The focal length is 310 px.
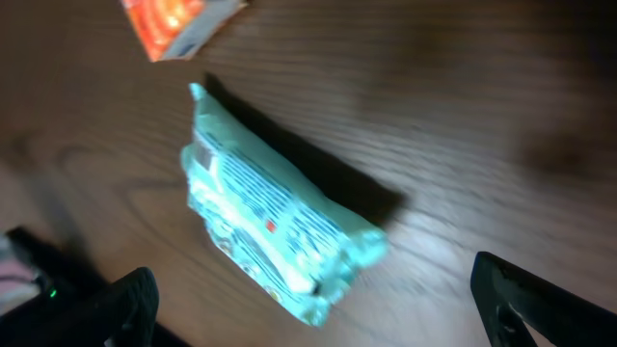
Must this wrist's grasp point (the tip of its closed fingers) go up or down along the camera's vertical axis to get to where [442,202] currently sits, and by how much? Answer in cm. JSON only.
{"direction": "up", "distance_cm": 2.2}

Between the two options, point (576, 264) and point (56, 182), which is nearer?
point (576, 264)

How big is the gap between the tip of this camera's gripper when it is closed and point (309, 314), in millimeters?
75

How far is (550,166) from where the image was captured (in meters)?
0.108

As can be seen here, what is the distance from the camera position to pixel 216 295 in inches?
10.05

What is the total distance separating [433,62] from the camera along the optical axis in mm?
116

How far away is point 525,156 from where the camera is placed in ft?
0.364

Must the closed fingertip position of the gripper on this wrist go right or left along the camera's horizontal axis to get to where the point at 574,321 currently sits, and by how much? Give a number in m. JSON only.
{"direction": "right", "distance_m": 0.051}

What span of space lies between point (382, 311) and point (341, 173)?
0.082m

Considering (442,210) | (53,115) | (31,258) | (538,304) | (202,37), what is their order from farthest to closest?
1. (31,258)
2. (53,115)
3. (202,37)
4. (442,210)
5. (538,304)

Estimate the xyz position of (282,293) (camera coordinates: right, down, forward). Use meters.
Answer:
(-0.011, 0.061, 0.157)

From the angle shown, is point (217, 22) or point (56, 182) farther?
point (56, 182)

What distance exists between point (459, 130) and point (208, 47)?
0.132 meters

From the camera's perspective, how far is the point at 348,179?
15.2 cm

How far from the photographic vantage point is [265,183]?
146 millimetres

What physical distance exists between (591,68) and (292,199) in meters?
0.113

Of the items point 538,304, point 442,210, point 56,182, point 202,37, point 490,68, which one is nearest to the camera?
point 538,304

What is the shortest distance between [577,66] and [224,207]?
0.493 feet

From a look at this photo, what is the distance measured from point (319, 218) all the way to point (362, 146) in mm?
38

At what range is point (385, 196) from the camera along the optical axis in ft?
0.477

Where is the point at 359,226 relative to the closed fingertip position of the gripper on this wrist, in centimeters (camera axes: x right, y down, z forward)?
(2.4, -1.1, 4.2)

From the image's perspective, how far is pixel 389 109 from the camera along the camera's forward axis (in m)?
0.130

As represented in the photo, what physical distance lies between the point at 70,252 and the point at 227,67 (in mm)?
396

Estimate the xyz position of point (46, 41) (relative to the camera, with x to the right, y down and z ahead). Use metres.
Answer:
(-0.212, -0.107, 0.254)

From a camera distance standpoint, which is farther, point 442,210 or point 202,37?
point 202,37

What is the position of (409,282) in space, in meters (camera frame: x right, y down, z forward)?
(0.052, 0.055, 0.155)

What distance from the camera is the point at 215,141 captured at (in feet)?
0.515
